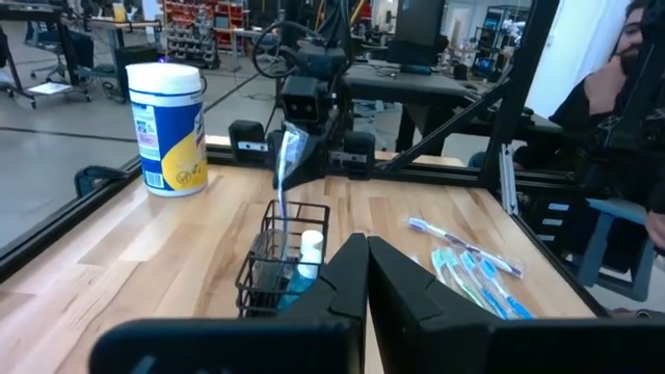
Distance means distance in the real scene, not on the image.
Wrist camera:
(1) Distance from pixel 480,35 to pixel 616,149?
Solution: 3.92 m.
(2) Find the distance between pixel 38,88 and pixel 42,132.
Solution: 0.91 m.
(3) Tell me: pixel 616,149 or pixel 42,132, which is nearer the camera?
Solution: Pixel 616,149.
